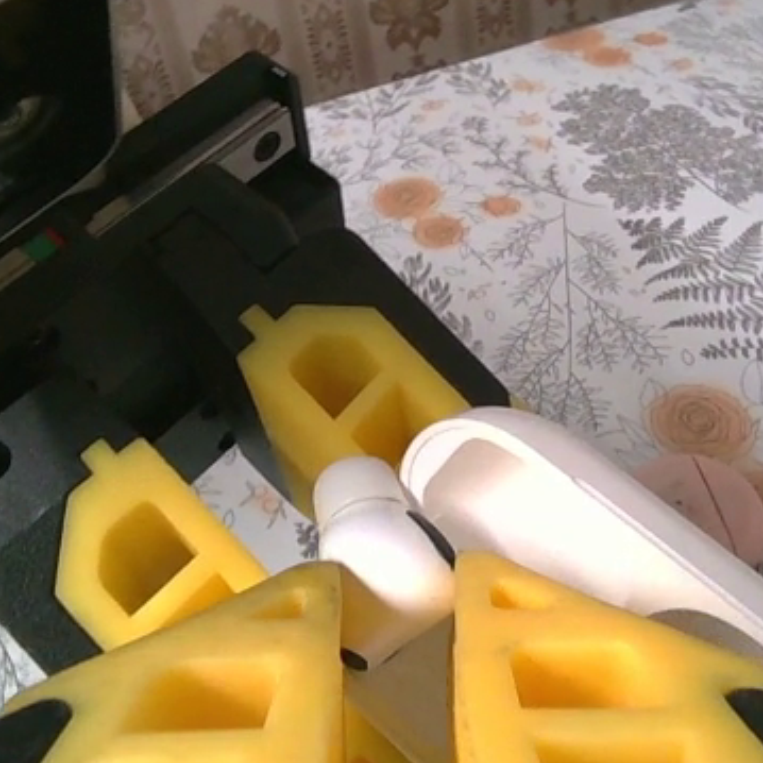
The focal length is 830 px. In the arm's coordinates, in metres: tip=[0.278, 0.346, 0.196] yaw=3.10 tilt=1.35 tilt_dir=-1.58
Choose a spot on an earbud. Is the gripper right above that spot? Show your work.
Earbud: pixel (394, 553)
Spot straight below the gripper: (395, 602)
Error right in the image: about 0.001 m
Error up in the image: about 0.001 m
Image right, in the arm's axes = (cos(yaw), sin(yaw)) = (cos(3.10), sin(3.10)) = (-0.999, 0.042)
Image up, in the arm's axes = (-sin(yaw), cos(yaw)) = (-0.042, -0.999)
Move = error right * image right + error up * image up = 0.001 * (-0.999, 0.042) + 0.001 * (-0.042, -0.999) = (-0.001, -0.001) m
Target = tip + move = (0.278, 0.346) + (-0.001, -0.001) = (0.277, 0.345) m
Distance to move = sqrt((-0.001)^2 + (-0.001)^2) = 0.001 m
Lined up (within 0.02 m)? 0.001 < 0.02, so yes
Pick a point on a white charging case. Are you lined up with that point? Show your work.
White charging case: pixel (517, 489)
Spot straight below the gripper: (395, 602)
Error right in the image: about 0.015 m
Error up in the image: about 0.009 m
Image right, in the arm's axes = (cos(yaw), sin(yaw)) = (cos(3.10), sin(3.10)) = (-0.999, 0.042)
Image up, in the arm's axes = (-sin(yaw), cos(yaw)) = (-0.042, -0.999)
Move = error right * image right + error up * image up = 0.015 * (-0.999, 0.042) + 0.009 * (-0.042, -0.999) = (-0.015, -0.008) m
Target = tip + move = (0.278, 0.346) + (-0.015, -0.008) = (0.263, 0.338) m
Distance to move = sqrt((-0.015)^2 + (-0.008)^2) = 0.017 m
Lined up (within 0.02 m)? 0.017 < 0.02, so yes
